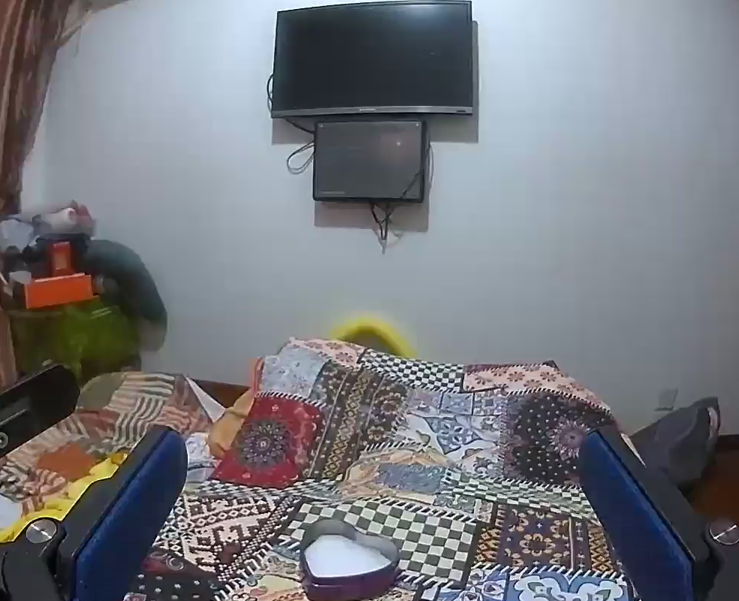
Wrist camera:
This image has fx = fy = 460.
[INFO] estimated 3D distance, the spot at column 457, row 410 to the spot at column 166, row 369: 1.49 meters.
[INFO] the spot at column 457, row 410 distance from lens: 0.93 meters.
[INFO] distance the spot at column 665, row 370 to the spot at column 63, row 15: 3.28 meters.
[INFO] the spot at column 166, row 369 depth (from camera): 1.93 meters.
